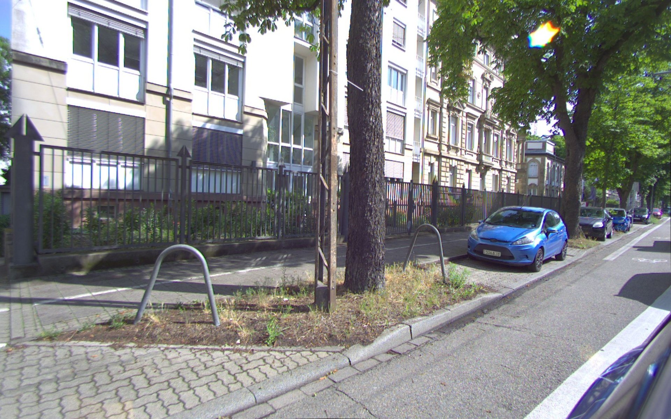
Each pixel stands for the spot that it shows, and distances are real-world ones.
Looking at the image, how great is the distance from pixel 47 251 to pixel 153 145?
7.20 meters

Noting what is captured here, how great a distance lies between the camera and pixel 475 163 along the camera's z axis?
1201 inches

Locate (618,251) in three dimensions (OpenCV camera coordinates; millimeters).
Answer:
(9812, 1509, 11840)

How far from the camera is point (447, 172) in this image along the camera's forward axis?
26.7m

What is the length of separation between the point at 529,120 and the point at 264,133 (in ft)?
35.4

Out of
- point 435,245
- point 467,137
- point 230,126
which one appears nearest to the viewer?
point 435,245

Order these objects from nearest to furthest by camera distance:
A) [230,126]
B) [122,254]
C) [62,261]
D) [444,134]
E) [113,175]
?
1. [62,261]
2. [122,254]
3. [113,175]
4. [230,126]
5. [444,134]

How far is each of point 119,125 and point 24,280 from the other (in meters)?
7.61

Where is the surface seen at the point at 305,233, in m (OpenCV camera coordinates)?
(-0.70, 0.73, 9.55)

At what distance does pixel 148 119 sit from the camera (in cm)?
1198

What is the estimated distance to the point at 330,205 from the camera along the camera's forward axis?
4139mm

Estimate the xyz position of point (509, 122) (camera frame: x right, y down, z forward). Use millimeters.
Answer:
(8378, -3784, 16326)

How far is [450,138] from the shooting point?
26849 millimetres

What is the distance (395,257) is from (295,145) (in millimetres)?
10419

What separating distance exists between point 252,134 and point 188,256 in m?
8.73

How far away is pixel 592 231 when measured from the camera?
15.5m

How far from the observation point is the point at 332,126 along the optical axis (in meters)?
4.07

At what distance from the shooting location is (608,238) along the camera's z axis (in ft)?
51.0

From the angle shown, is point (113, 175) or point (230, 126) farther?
point (230, 126)

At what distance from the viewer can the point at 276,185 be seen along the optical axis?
8.81 metres

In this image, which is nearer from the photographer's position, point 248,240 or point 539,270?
point 539,270

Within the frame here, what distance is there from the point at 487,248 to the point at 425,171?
1705 centimetres
